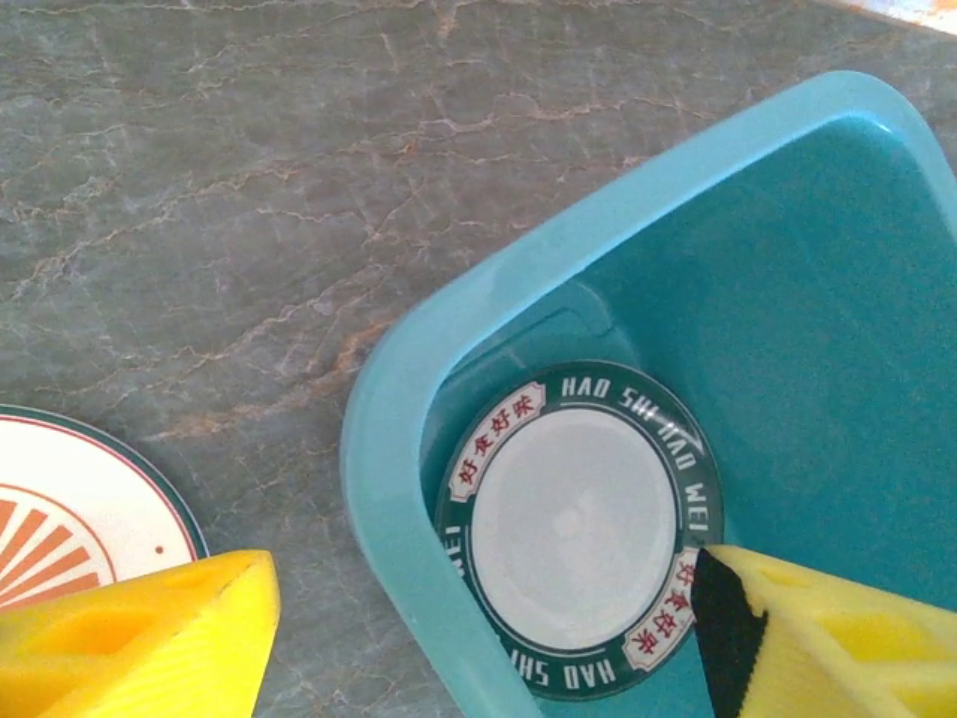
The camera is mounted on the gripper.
The side of the gripper that the plate near (576, 512) is on is the right.
The Euclidean distance from the gripper fingertips to the plastic bin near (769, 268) is 23 cm.
The along-axis distance from the fingertips to the plate near (576, 512) works out to 18 cm.
